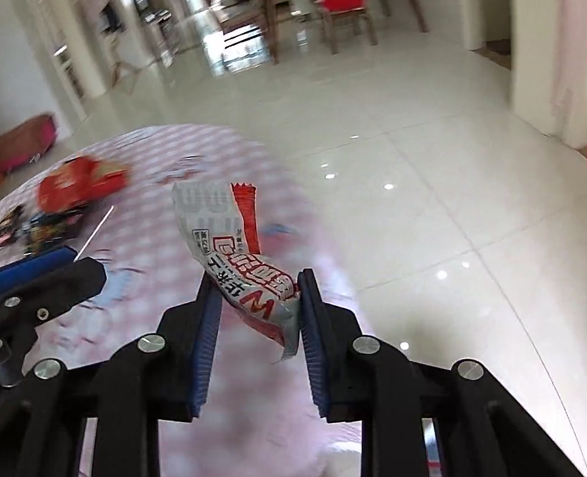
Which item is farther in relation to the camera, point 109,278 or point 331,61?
point 331,61

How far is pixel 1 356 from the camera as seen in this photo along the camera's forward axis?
0.235ft

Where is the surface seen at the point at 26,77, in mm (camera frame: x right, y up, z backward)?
(-2337, 1351, -2167)

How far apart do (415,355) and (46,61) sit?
345.0 centimetres

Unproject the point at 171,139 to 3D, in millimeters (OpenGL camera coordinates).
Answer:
(-146, 117, -390)

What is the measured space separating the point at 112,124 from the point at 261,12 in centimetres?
161.1

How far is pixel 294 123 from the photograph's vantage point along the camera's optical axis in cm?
181.9

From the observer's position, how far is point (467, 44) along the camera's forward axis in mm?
2098

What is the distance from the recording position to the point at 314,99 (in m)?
1.974

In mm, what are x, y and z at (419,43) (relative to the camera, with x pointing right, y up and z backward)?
(1055, 1511, -2357)

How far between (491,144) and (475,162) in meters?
0.170

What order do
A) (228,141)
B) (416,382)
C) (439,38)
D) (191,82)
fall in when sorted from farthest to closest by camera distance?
(191,82)
(439,38)
(228,141)
(416,382)

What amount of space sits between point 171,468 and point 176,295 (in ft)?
0.378

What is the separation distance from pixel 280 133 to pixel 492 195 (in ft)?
3.592

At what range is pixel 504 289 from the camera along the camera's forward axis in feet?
2.911

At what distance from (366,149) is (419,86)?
2.362ft

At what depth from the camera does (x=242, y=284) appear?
0.368ft

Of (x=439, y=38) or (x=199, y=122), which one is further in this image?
(x=439, y=38)

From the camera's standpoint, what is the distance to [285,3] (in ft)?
12.843

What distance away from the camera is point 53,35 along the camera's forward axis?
2683mm

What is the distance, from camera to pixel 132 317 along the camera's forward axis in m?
0.213

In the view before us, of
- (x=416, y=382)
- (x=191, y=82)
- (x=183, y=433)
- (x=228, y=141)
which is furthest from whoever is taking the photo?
(x=191, y=82)

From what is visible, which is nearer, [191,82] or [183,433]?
[183,433]
